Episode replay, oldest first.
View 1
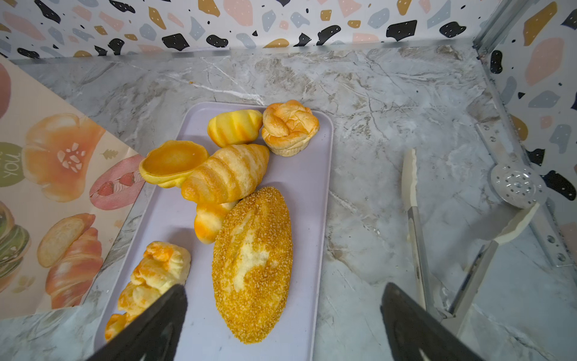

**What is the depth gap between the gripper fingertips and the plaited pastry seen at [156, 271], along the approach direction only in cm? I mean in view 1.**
10.6

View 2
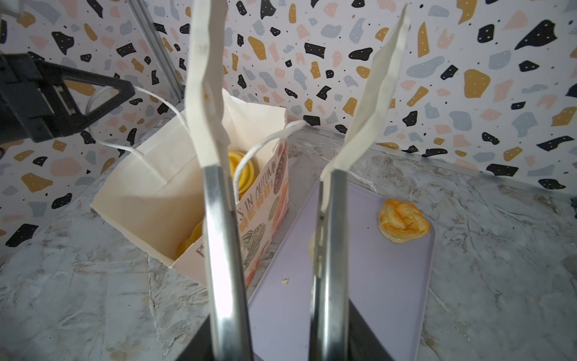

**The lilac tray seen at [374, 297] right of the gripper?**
Yes

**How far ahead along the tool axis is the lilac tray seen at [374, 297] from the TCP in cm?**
17.5

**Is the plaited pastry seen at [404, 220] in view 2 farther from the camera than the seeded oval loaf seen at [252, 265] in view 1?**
Yes

